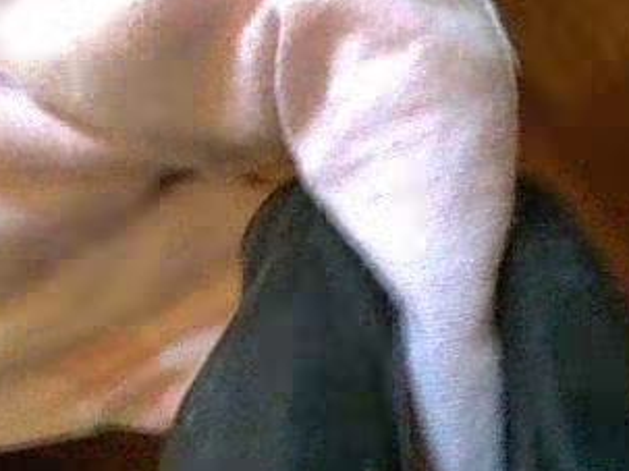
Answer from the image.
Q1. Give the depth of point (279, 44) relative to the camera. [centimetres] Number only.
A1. 6.9

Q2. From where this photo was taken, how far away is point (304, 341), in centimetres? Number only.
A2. 6.2

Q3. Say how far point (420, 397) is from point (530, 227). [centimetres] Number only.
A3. 1.6

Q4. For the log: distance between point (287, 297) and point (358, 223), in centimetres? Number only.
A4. 0.9

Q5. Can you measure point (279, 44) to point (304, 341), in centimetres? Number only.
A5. 2.5

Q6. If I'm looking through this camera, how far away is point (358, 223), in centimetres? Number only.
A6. 6.7

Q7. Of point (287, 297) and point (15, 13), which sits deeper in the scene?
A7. point (15, 13)

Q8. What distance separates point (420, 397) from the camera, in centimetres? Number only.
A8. 6.6

